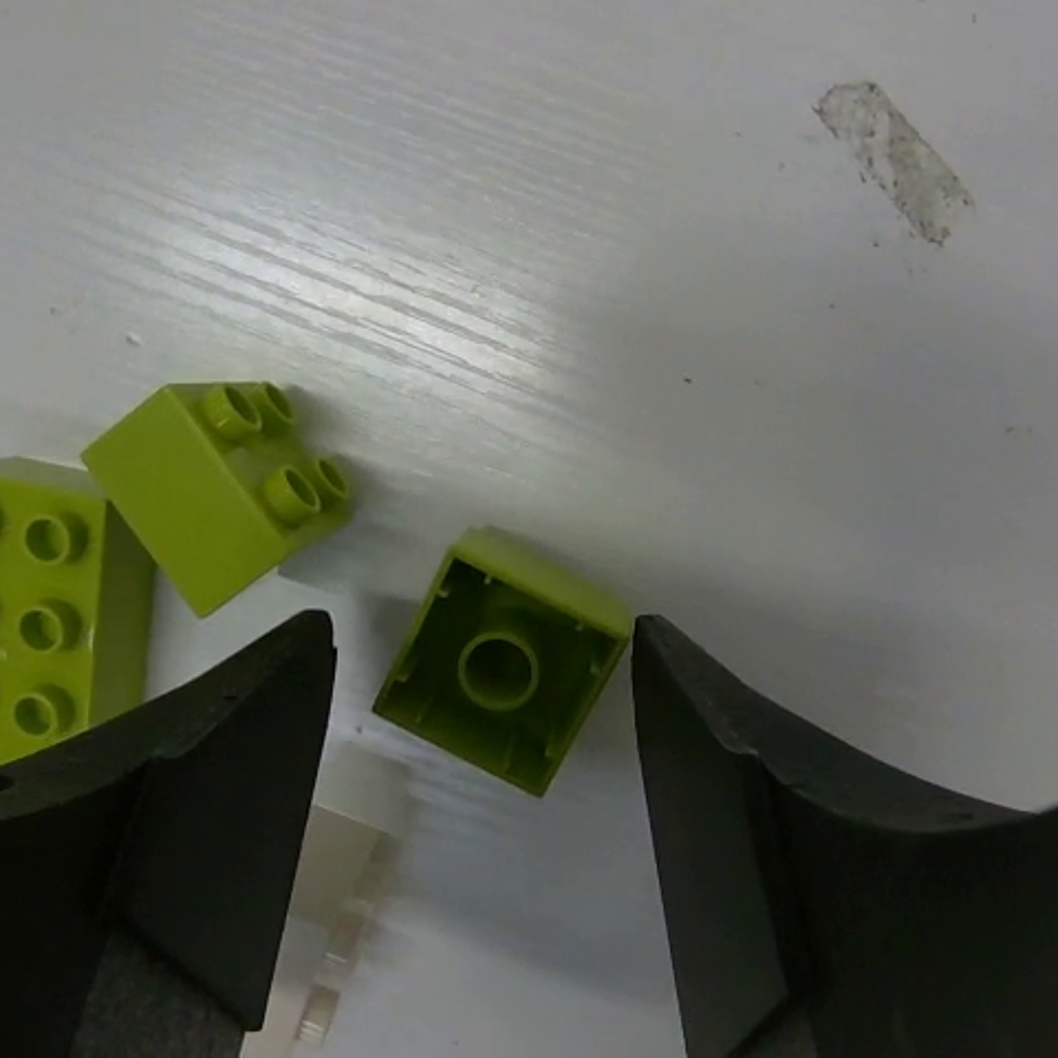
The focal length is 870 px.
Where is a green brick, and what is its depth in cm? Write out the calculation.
Position in the image: (510, 651)
Opposite edges: (419, 613), (593, 704)
Span in the image = √((593 − 419)² + (704 − 613)²) = 196 px
Real span ≈ 3.1 cm
Distance from the camera = focal length × real span / span in the image = 870 × 3.1 / 196 = 13.8 cm
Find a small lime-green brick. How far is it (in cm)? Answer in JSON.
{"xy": [40, 605], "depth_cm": 14.7}
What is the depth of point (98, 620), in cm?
15.1
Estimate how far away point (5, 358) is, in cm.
16.3
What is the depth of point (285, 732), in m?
0.118
